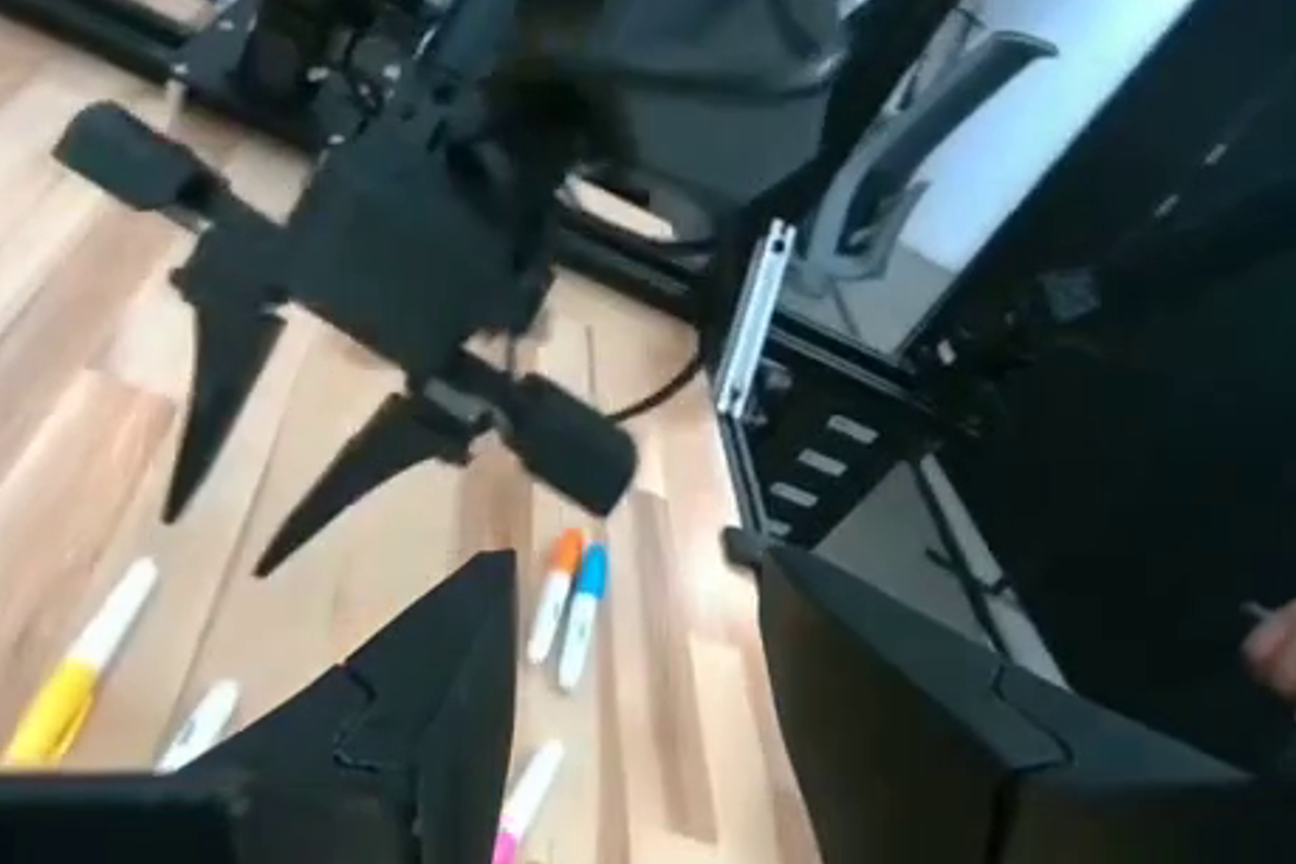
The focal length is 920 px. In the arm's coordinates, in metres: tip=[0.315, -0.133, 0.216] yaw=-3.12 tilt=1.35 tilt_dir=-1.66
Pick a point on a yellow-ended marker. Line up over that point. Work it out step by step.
Yellow-ended marker: at (55, 718)
Where the gripper would land: below the picture
Gap right in the picture: about -0.087 m
Gap up in the picture: about 0.104 m
Picture right, in the arm's axes = (cos(yaw), sin(yaw)) = (cos(-3.12), sin(-3.12)) = (-1.000, -0.022)
Picture up, in the arm's axes = (-sin(yaw), cos(yaw)) = (0.022, -1.000)
Move = gap right * picture right + gap up * picture up = -0.087 * (-1.000, -0.022) + 0.104 * (0.022, -1.000) = (0.089, -0.102) m
New position = tip + move = (0.315, -0.133) + (0.089, -0.102) = (0.404, -0.235) m
Distance to move = sqrt(0.089^2 + (-0.102)^2) = 0.135 m
Already lined up (within 0.02 m)? 0.135 >= 0.02, so no
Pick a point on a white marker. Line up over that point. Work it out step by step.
White marker: at (568, 552)
Where the gripper would land: below the picture
Gap right in the picture: about 0.089 m
Gap up in the picture: about 0.266 m
Picture right, in the arm's axes = (cos(yaw), sin(yaw)) = (cos(-3.12), sin(-3.12)) = (-1.000, -0.022)
Picture up, in the arm's axes = (-sin(yaw), cos(yaw)) = (0.022, -1.000)
Move = gap right * picture right + gap up * picture up = 0.089 * (-1.000, -0.022) + 0.266 * (0.022, -1.000) = (-0.083, -0.268) m
New position = tip + move = (0.315, -0.133) + (-0.083, -0.268) = (0.232, -0.401) m
Distance to move = sqrt((-0.083)^2 + (-0.268)^2) = 0.281 m
Already lined up (within 0.02 m)? 0.281 >= 0.02, so no
